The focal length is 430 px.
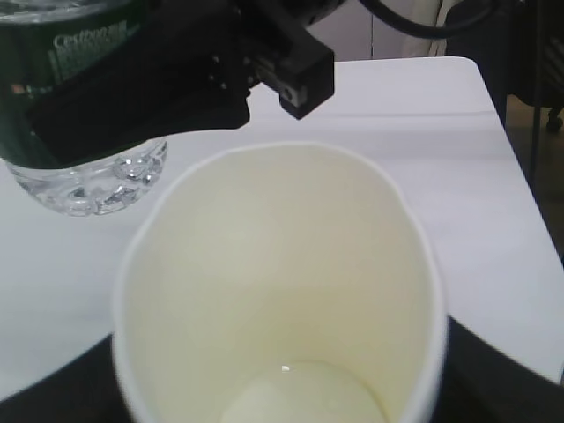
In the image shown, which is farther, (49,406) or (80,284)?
(80,284)

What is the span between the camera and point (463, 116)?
1.345ft

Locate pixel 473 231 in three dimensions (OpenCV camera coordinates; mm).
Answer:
(125, 22, 284)

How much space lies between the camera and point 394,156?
367 mm

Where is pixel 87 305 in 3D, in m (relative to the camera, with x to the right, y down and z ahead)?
(-0.117, 0.065, 0.263)

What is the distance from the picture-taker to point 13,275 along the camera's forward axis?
291 mm

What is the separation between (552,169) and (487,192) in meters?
1.02

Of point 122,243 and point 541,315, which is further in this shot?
point 122,243

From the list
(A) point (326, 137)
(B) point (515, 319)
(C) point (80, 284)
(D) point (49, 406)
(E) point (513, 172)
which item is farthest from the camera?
(A) point (326, 137)

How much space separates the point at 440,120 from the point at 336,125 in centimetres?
9.7

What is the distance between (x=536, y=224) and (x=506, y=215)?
0.059ft

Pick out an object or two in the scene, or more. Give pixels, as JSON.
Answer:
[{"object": "dark green label", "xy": [62, 62]}]

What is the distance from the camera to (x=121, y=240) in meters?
0.31

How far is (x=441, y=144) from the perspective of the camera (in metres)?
0.38

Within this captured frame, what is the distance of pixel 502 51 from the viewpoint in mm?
910

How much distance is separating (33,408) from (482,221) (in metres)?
0.28

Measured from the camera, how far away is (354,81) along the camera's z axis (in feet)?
1.66

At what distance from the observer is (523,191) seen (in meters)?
0.31
